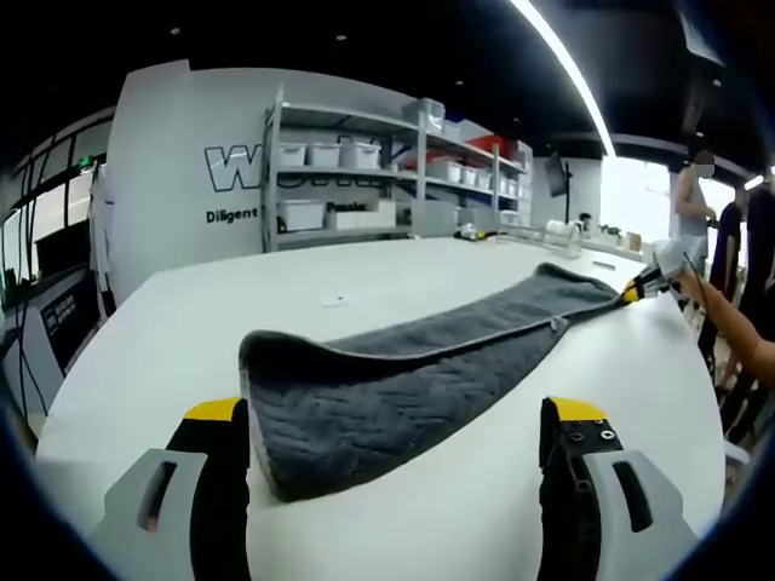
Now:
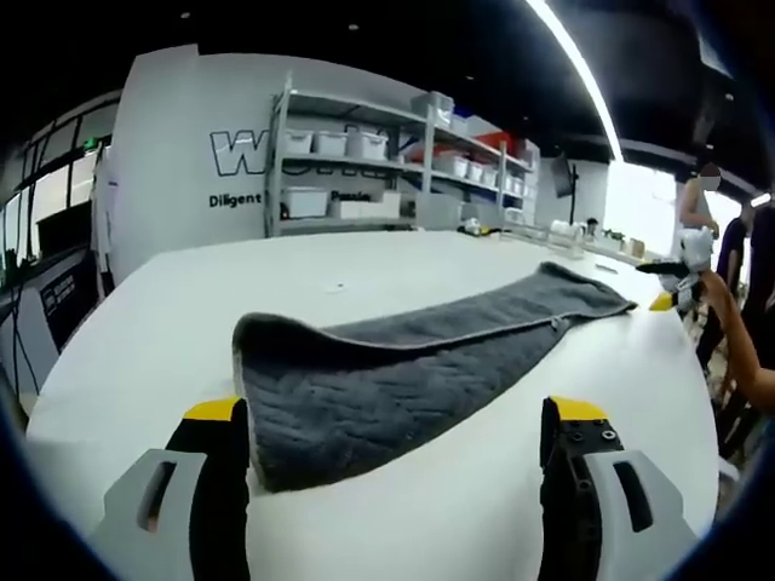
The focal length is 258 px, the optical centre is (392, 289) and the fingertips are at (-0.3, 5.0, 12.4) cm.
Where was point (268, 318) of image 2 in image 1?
[273, 335]
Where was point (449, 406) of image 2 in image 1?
[450, 412]
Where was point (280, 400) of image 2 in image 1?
[286, 413]
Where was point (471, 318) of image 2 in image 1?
[470, 326]
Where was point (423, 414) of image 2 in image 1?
[425, 421]
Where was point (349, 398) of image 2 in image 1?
[352, 410]
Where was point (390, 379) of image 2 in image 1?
[392, 389]
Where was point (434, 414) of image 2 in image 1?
[435, 421]
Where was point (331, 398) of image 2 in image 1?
[335, 411]
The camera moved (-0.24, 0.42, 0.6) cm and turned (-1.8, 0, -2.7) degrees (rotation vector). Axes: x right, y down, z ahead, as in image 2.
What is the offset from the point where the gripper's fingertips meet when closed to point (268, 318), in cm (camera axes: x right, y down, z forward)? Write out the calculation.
Same point in image 1: (273, 335)
Lens distortion: small
Without the rotation = (273, 335) rotated by (1.8, 0, 2.7) degrees = (272, 321)
Disparity in x = 272 - 268 = 4 px, too small to triangulate
Depth by eye ≈ 17.8 cm
Right of the camera ≈ -9.4 cm
Down from the camera ≈ 2.2 cm
Offset = (right, down, depth) - fingertips = (-9.4, 2.2, 17.8) - (-0.3, 5.0, 12.4) = (-9.1, -2.8, 5.4) cm
Would closing now pinch that exact spot? no
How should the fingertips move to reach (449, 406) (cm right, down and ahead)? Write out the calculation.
Same point in image 1: (450, 412)
Lens distortion: small
Without the rotation = (450, 412) rotated by (1.8, 0, 2.7) degrees = (444, 405)
Disparity in x = 444 - 449 = -5 px, too small to triangulate
Depth by eye ≈ 16.4 cm
Right of the camera ≈ 4.0 cm
Down from the camera ≈ 8.2 cm
Offset = (right, down, depth) - fingertips = (4.0, 8.2, 16.4) - (-0.3, 5.0, 12.4) = (4.3, 3.2, 4.0) cm
Would closing now pinch that exact spot? no
